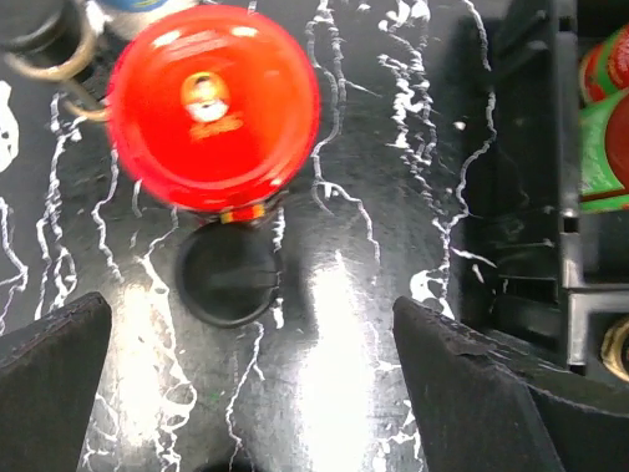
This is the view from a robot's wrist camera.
(1) My fingers vs the bottle near (x=617, y=126): how far apart, left to right? Roughly is fine.
Solution: right: 150 millimeters
(2) How far does the camera sit from the bottle near (x=617, y=126)? Roughly is fine.
Solution: 201 millimeters
